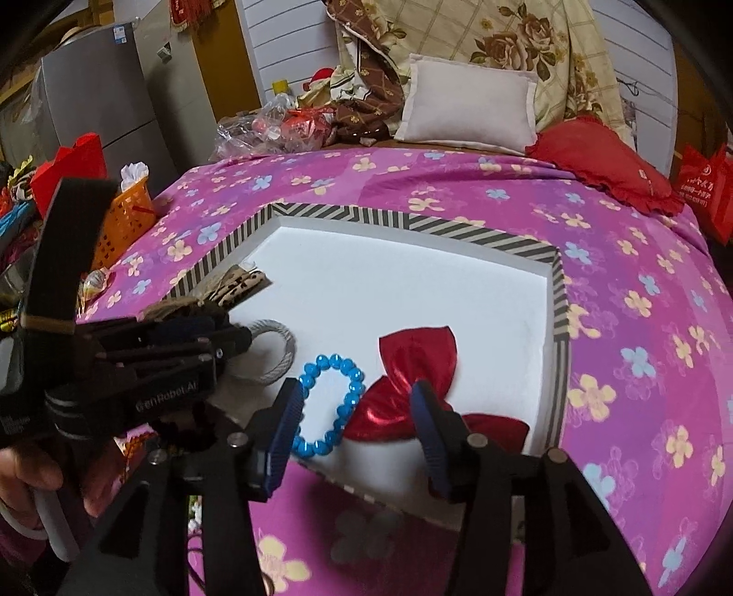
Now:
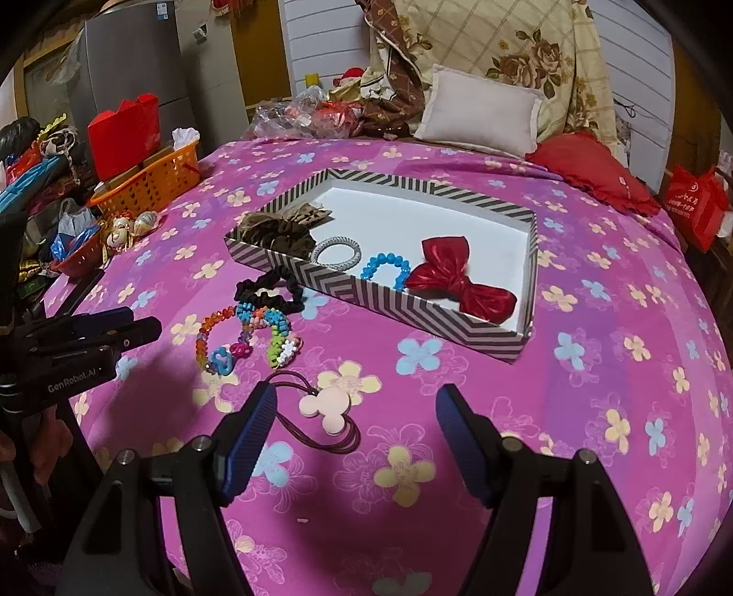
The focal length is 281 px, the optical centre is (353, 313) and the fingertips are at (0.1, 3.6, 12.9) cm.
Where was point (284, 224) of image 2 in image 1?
[197, 310]
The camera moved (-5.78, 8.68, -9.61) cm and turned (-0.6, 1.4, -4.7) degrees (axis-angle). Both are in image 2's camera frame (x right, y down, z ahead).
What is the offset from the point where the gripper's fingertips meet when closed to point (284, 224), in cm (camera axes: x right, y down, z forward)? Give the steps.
Match in image 1: (197, 310)
Lens distortion: too large to triangulate
Estimated depth ≈ 30.0 cm
Right of the camera ≈ -7.8 cm
Down from the camera ≈ -10.0 cm
Offset = (right, down, depth) − fingertips = (-7.8, -10.0, 30.0) − (0.1, 3.6, 12.9) = (-7.9, -13.6, 17.1) cm
Would closing now pinch that exact spot? no
